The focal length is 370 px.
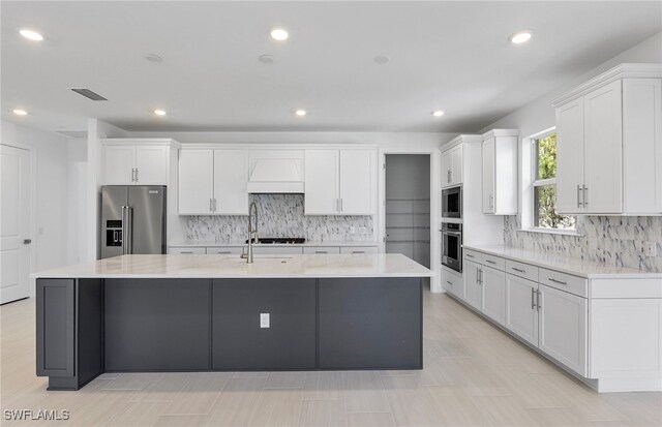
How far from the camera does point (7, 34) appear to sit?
2662mm

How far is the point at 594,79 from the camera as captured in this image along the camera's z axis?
282cm

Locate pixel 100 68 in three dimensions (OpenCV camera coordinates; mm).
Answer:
(-2083, -1310, 3305)

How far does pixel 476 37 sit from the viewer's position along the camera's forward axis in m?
2.72

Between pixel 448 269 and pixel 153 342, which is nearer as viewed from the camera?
pixel 153 342

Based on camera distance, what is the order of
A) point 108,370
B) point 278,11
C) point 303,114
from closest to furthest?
point 278,11 < point 108,370 < point 303,114

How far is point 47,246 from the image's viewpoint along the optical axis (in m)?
5.87

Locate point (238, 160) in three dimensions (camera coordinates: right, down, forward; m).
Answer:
(-1.39, -0.79, 5.48)

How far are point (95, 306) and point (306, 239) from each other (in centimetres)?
332

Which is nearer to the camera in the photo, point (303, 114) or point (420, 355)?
point (420, 355)

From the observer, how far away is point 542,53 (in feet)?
9.77

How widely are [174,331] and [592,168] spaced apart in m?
3.60

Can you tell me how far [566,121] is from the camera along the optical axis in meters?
3.19

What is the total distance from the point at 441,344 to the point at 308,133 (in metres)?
3.70

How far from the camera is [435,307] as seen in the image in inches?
196

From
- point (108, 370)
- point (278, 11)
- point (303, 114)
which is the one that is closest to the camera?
point (278, 11)

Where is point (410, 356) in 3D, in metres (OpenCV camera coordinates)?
(0.65, 1.17, 3.00)

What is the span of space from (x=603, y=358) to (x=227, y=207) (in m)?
4.68

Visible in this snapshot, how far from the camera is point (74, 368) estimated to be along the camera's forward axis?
105 inches

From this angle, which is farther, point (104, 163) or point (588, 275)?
point (104, 163)

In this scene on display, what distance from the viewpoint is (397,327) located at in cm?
300

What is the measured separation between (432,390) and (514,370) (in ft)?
2.76

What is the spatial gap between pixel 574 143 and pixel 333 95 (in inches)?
92.8
